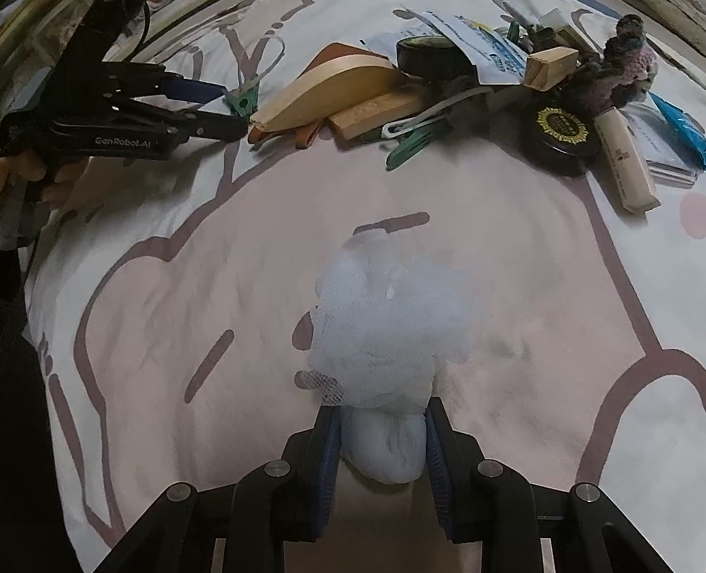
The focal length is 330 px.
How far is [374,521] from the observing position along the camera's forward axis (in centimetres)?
9.9

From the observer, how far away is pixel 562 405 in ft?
0.335

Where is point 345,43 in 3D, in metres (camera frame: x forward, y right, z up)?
(0.232, -0.012, 0.211)

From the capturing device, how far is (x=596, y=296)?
11.5 centimetres

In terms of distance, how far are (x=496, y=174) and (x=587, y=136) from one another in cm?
6.3

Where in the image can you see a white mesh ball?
[391, 329]

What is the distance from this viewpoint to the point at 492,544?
0.150 ft

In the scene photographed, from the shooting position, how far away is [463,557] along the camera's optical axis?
0.284 ft

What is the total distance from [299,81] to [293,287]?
0.379 feet

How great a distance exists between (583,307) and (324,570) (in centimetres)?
15.1

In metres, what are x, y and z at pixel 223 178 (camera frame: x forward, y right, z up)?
(0.187, -0.080, 0.068)

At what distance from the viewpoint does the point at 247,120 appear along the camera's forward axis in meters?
0.201

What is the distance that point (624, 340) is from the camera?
4.13 inches

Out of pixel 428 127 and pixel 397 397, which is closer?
pixel 397 397

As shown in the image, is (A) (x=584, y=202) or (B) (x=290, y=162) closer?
(A) (x=584, y=202)

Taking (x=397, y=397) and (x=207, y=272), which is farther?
(x=207, y=272)

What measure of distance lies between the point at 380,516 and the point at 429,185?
0.145 metres

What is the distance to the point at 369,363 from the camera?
11.0 centimetres
